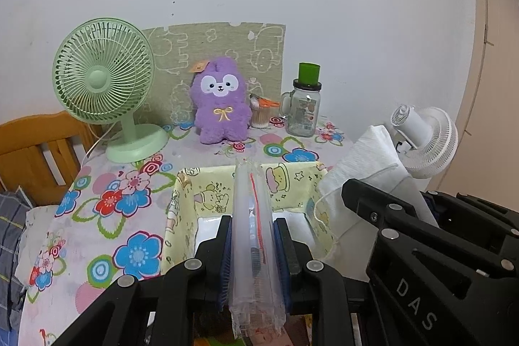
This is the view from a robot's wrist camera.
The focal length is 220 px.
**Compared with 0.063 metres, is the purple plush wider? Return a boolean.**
true

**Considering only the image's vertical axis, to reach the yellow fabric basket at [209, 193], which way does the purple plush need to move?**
down

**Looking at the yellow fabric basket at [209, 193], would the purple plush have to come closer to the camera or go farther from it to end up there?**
closer

